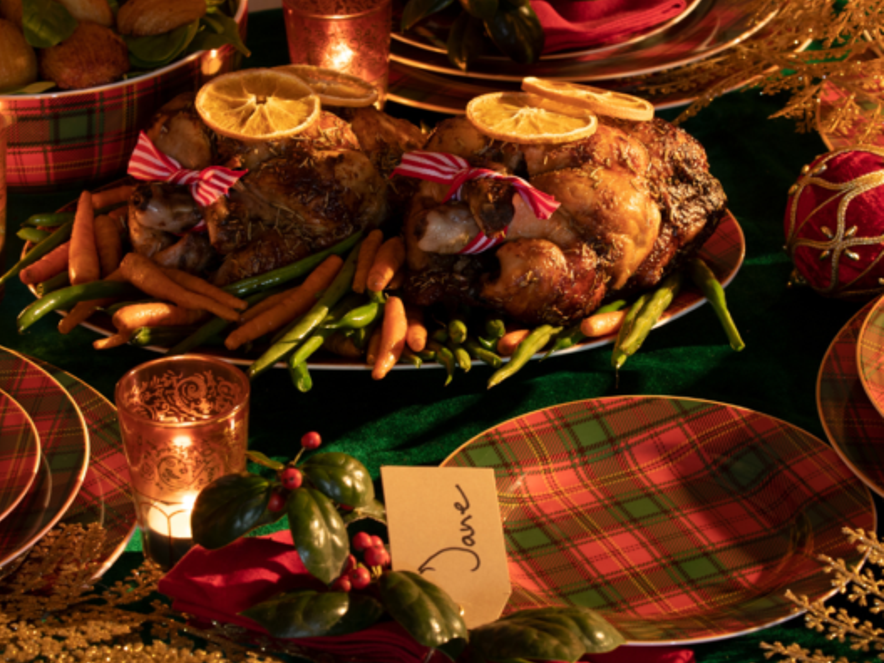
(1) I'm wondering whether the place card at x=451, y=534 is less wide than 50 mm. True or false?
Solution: False
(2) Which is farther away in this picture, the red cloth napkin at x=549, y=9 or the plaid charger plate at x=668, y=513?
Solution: The red cloth napkin
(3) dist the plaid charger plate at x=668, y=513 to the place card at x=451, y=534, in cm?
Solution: 14.2 cm
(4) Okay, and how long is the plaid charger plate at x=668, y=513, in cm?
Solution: 23.8 cm
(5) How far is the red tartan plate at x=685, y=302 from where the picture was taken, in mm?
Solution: 1092 mm
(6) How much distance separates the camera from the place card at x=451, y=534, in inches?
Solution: 35.0 in
